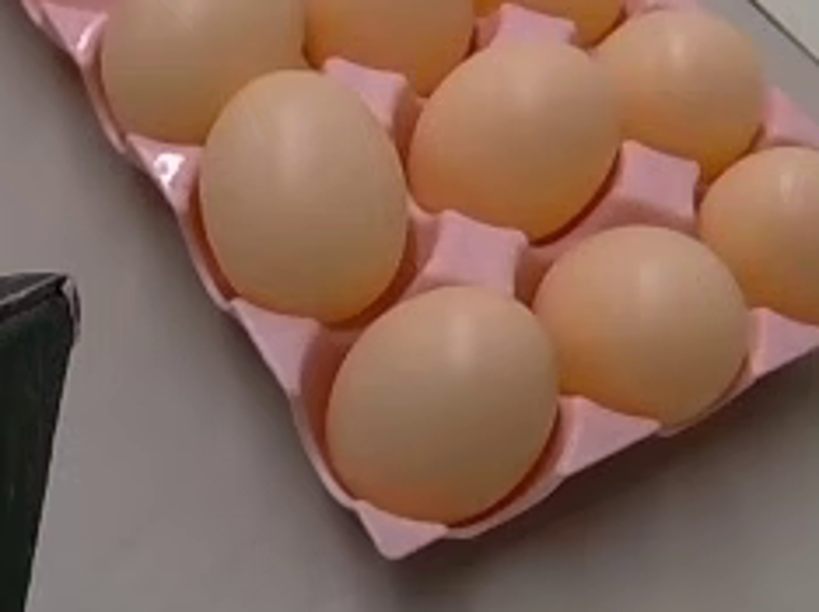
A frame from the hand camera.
What does the egg at column 442, row 396 measure across (centimetres)? Answer: Around 4.1 cm.
What's the range from the camera to the egg at column 442, row 396 (centimetres)? Answer: Around 23.9 cm.
